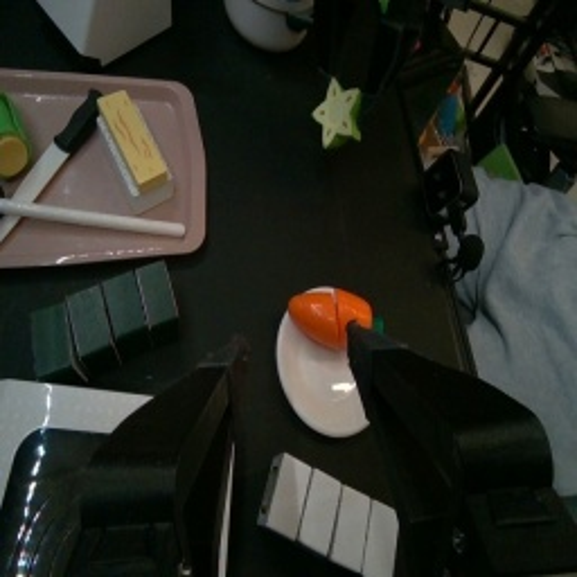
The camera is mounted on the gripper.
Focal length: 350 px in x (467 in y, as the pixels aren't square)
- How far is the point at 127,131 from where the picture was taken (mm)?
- 314 millimetres
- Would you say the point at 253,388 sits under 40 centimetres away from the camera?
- Yes
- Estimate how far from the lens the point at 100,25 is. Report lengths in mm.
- 341 millimetres
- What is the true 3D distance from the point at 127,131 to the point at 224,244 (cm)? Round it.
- 11 centimetres
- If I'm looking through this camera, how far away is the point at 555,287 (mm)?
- 461 millimetres
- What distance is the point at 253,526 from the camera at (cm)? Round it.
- 28 centimetres
